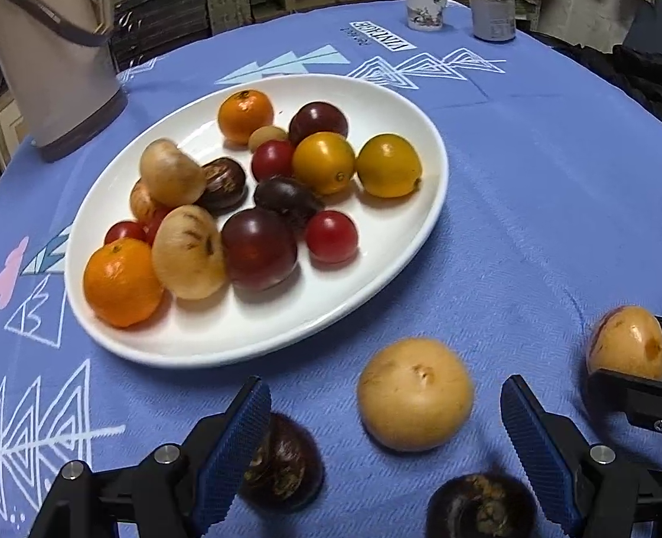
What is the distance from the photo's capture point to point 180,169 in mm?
183

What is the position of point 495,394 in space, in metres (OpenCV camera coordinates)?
(0.073, 0.057, 0.145)

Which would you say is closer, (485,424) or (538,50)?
(485,424)

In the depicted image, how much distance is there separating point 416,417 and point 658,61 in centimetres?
120.9

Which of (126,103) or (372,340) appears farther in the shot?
(126,103)

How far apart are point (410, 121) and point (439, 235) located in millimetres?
87

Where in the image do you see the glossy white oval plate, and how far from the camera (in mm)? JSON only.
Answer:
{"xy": [397, 261], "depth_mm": 153}

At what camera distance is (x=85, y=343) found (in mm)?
195

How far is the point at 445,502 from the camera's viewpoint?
10.7cm

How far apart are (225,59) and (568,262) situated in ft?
1.66

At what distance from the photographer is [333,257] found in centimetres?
18.1

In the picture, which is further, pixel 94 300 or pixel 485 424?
pixel 94 300

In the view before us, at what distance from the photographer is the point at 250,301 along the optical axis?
0.612 ft

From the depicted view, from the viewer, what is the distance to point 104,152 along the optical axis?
13.86 inches

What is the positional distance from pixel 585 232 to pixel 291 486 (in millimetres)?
222

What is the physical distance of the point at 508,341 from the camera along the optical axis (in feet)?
0.52

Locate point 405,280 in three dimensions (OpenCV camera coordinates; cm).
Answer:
(4.0, 0.6, 19.0)

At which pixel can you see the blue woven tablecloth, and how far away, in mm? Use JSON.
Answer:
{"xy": [562, 213], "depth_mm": 205}

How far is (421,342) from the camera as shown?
0.437 feet
